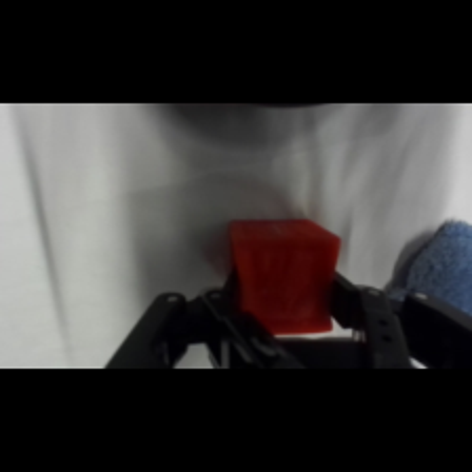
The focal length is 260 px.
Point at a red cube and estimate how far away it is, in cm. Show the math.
Pixel: (285, 268)
Edges: (239, 278), (331, 278)
Size in pixels = 331 - 239 = 92 px
Real size: about 4.8 cm
Depth = focal length * real size / size in pixels = 260 * 4.8 / 92 = 13.6 cm
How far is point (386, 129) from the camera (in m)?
0.17
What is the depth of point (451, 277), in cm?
15.9
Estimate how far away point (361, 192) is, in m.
0.18
